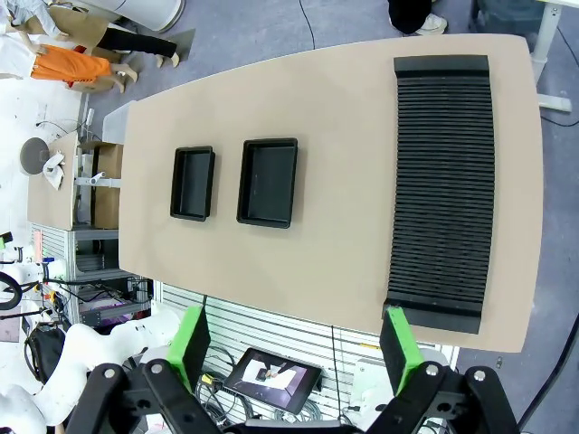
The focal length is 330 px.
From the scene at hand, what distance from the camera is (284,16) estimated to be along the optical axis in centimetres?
168.9

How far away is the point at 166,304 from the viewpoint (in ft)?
3.722

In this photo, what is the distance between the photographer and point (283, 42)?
1696mm

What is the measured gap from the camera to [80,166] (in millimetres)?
2190

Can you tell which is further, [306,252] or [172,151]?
[172,151]

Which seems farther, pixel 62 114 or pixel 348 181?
pixel 62 114

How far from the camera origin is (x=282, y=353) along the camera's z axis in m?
0.870

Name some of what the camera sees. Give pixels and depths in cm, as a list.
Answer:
- long black ribbed rack (442, 190): 51.5 cm

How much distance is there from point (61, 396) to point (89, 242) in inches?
77.49

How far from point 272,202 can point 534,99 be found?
0.585 m

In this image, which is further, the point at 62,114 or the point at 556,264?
the point at 62,114

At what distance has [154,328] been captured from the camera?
3.231 feet

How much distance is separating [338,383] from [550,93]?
1.445 m

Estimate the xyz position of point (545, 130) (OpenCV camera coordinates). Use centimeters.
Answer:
(112.1, -41.9, 105.3)

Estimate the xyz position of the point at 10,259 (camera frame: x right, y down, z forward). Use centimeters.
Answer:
(-226.6, 26.6, 192.2)

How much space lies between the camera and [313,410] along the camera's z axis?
2.678 feet

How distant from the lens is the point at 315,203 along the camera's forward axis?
664mm

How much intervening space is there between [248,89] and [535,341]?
1517mm
